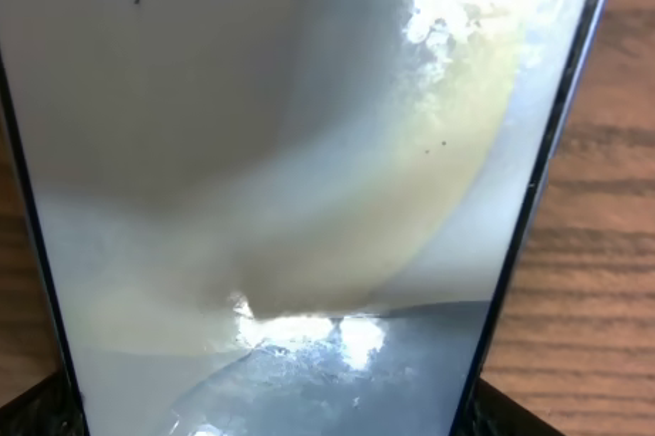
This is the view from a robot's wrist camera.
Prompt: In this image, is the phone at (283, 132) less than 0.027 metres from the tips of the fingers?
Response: No

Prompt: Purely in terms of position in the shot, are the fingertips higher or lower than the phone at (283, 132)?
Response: Lower

